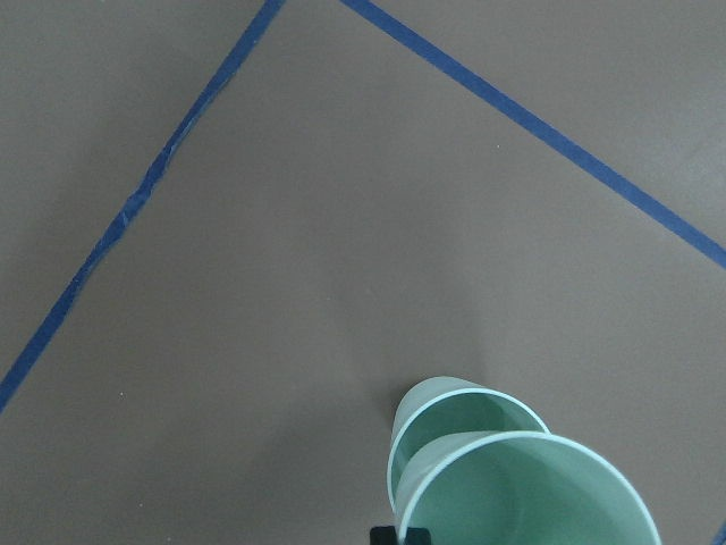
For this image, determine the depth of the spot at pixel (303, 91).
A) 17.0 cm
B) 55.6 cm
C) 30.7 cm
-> C
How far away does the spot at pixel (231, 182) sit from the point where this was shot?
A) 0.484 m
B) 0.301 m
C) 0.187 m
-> B
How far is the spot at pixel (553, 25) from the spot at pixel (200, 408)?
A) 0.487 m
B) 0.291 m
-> B
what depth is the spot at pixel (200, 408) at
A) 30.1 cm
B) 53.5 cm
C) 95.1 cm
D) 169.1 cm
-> A
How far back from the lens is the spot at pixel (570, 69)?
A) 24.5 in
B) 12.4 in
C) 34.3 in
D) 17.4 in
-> B
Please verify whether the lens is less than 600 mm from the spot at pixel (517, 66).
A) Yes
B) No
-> A
